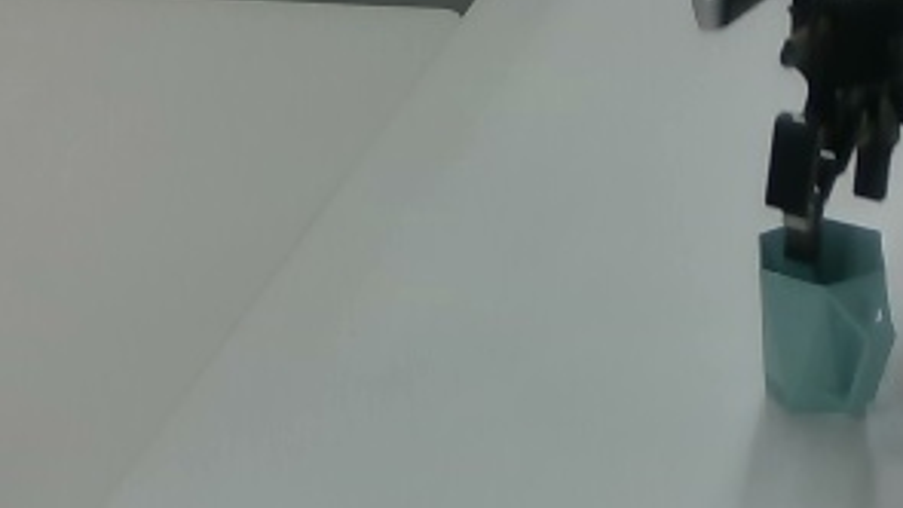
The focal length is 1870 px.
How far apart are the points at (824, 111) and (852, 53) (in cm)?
4.0
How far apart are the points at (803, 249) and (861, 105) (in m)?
0.09
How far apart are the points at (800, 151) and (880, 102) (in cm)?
7.8
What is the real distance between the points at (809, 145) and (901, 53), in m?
0.08
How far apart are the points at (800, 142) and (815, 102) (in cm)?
3.6
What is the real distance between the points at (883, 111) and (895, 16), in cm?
8.1
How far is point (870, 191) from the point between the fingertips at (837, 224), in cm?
4.3
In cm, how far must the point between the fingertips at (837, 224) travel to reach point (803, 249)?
5.8
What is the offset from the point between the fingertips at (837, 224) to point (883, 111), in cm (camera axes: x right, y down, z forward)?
1.8, -6.4, -4.7
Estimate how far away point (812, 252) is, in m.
1.15
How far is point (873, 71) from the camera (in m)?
1.08
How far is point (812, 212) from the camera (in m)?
1.13
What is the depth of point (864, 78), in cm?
108.6
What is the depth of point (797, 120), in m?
1.08
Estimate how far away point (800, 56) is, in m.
1.10
